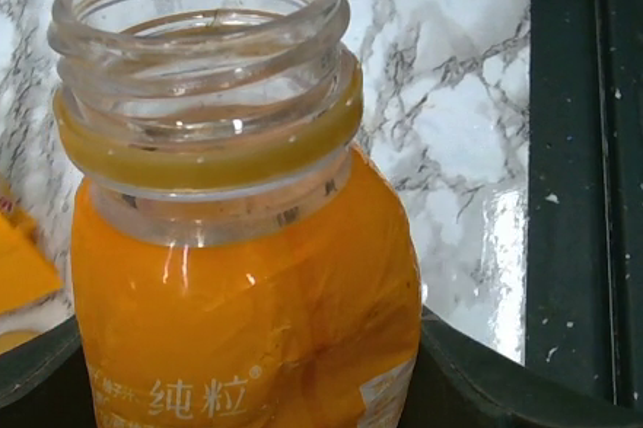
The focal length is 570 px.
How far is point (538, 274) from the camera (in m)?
0.240
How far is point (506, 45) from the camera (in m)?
0.282
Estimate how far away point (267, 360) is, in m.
0.072
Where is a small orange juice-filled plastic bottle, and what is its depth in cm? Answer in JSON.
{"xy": [244, 268], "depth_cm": 7.0}
